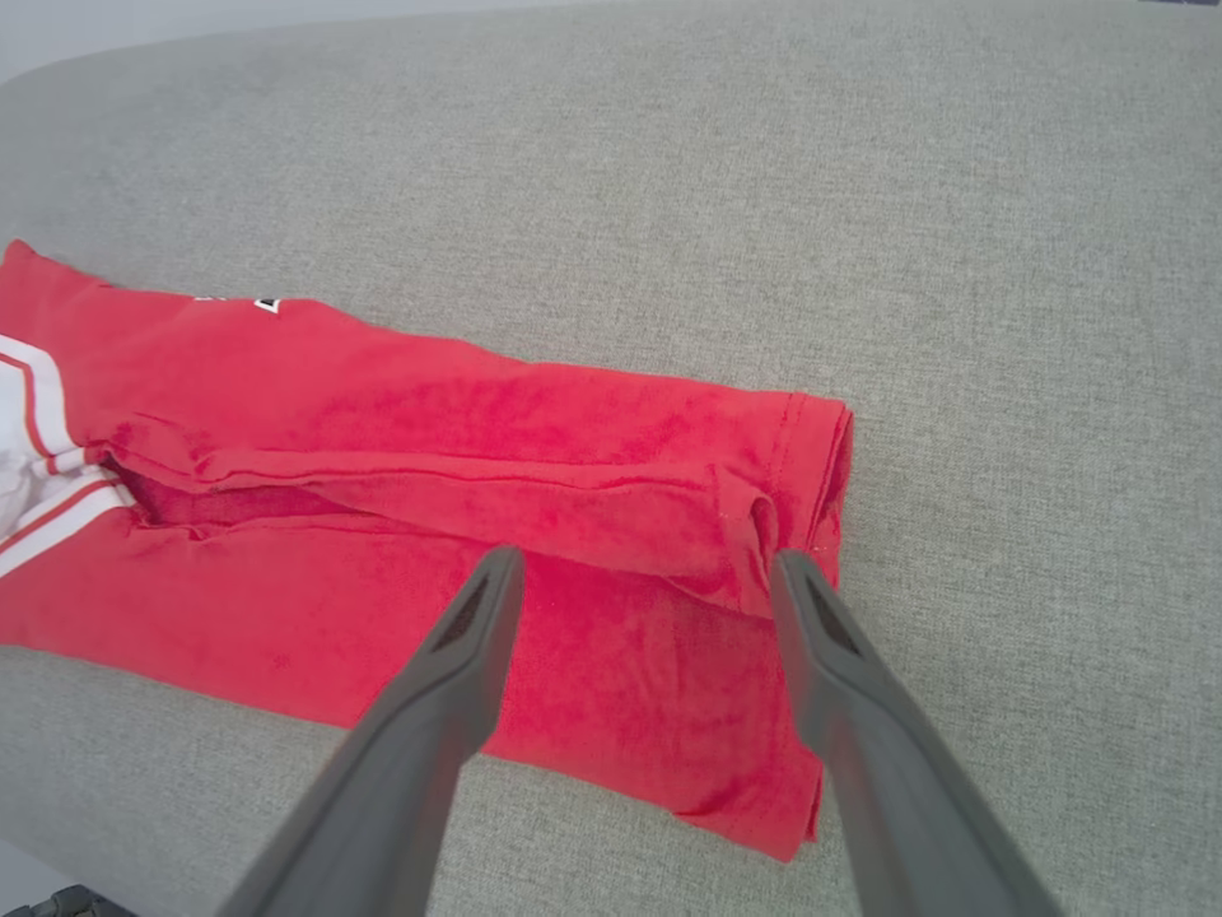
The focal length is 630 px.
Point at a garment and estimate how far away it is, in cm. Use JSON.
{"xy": [189, 492], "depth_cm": 24.0}
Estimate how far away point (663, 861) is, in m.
0.183
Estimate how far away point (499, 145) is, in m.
0.300
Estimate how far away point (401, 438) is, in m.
0.228
